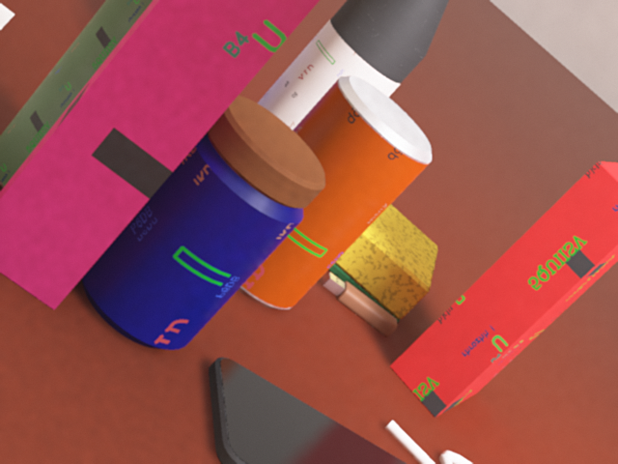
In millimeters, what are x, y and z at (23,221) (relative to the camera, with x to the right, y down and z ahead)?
(-116, -4, 477)

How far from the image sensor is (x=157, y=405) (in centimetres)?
49.6

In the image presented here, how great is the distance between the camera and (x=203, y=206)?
488mm

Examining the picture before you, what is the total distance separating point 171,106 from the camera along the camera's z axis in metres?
0.457

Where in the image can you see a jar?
(206, 228)

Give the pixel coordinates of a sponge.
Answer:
(389,263)

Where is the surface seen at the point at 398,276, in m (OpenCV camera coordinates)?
(0.057, 0.029, 0.748)

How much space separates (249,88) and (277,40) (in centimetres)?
49.3

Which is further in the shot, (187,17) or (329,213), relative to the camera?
(329,213)

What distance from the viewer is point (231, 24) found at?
0.443 m

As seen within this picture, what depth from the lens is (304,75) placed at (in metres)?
0.731

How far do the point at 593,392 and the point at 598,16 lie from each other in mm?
2207

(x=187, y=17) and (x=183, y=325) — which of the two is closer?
(x=187, y=17)

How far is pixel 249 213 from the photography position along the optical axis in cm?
48.8

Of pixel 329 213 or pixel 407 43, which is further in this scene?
pixel 407 43

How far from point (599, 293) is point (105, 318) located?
2.825 feet

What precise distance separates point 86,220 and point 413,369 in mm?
282

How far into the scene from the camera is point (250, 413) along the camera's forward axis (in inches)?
20.80

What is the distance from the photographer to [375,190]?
611mm
